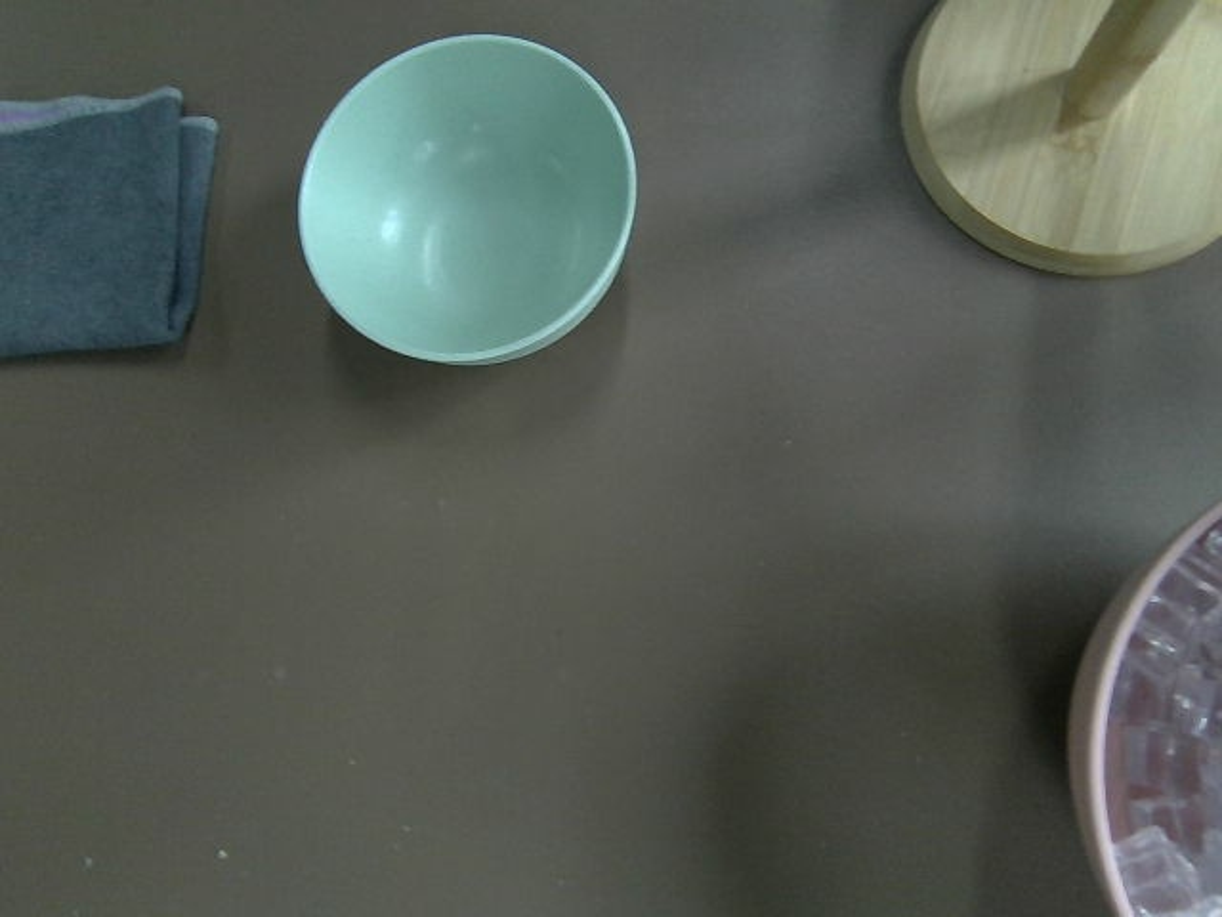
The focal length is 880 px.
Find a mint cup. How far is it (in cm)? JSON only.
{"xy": [468, 199], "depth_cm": 38.8}
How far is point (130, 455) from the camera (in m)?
0.41
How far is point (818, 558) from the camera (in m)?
0.36
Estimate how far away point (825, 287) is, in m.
0.37
